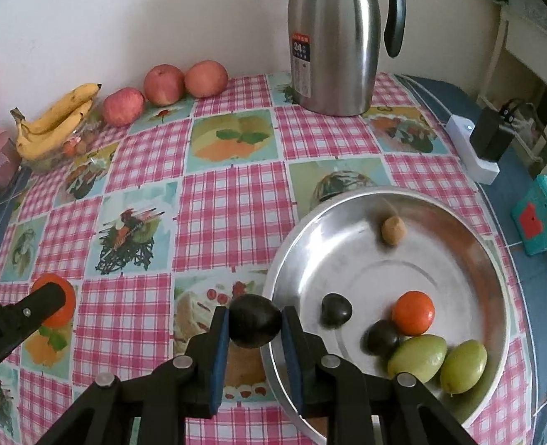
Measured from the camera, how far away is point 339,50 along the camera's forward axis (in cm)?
26.0

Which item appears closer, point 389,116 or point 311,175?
point 311,175

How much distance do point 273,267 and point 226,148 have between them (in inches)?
7.33

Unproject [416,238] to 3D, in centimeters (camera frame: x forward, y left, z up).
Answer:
(22.7, -14.4, -1.2)

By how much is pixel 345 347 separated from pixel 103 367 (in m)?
0.230

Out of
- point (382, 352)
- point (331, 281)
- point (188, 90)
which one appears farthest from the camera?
point (188, 90)

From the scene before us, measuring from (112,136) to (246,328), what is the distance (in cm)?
43.8

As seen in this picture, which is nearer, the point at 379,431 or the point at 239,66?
the point at 379,431

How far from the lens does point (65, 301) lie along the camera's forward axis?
12.3 centimetres

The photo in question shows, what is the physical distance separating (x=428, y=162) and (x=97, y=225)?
43.7cm

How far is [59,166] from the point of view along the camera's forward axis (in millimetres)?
357

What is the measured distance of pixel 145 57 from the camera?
13.96 inches

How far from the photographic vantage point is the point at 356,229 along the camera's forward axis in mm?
234

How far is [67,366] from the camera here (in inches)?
6.84

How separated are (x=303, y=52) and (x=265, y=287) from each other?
0.292 m

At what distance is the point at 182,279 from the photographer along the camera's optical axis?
225mm

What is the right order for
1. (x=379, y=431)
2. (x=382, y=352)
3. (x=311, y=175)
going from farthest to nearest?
(x=311, y=175) → (x=382, y=352) → (x=379, y=431)

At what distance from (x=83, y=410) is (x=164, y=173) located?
0.974 ft

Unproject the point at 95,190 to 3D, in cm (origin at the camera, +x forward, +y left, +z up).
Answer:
(30.3, 25.6, 5.3)

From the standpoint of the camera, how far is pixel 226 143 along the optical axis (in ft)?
1.039

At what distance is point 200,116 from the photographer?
0.359 metres

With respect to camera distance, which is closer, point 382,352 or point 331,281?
point 382,352

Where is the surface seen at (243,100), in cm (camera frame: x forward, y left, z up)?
(37.6, 4.4, 19.8)
